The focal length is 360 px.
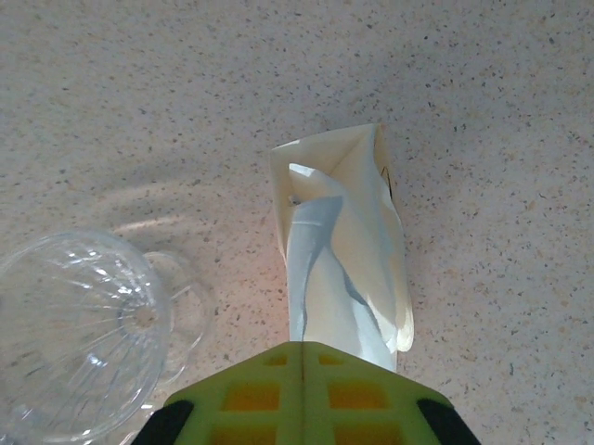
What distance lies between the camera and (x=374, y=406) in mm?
71

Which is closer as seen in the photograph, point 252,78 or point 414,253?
point 414,253

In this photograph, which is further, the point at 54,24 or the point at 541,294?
the point at 54,24

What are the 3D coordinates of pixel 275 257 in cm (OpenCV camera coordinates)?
(-1.7, 2.2, 26.1)

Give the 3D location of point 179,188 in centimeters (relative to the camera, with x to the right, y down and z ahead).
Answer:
(-8.9, -2.8, 27.3)

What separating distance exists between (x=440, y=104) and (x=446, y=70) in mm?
28

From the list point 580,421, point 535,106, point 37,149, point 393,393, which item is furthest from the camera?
point 37,149

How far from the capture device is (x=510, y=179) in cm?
25.7

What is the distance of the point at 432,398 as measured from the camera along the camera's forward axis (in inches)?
2.48

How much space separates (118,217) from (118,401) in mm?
139

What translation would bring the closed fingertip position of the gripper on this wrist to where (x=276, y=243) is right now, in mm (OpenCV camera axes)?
(-17, -22, 169)

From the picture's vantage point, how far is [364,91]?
0.28 meters

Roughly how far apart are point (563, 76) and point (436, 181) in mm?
125

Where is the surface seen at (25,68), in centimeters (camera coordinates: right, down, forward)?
(-22.6, -13.1, 29.8)

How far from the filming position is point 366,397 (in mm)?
71

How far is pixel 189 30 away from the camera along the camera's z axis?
29.3 centimetres

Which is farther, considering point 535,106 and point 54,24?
point 54,24

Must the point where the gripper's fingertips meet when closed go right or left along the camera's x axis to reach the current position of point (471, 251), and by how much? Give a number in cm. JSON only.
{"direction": "right", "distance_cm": 11.9}

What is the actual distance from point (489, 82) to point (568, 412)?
23.2 centimetres

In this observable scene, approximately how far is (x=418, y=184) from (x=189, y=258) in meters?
0.17

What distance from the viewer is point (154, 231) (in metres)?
0.27

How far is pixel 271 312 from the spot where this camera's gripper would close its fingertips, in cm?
16.5

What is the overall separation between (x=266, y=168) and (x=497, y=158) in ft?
0.55

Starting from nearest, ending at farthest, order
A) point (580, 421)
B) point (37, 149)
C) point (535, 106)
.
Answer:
point (580, 421)
point (535, 106)
point (37, 149)

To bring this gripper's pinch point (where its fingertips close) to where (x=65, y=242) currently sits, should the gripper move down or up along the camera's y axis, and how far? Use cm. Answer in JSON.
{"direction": "up", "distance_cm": 2.6}

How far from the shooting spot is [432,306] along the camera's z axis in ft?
0.81

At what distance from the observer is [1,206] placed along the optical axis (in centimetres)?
28.1
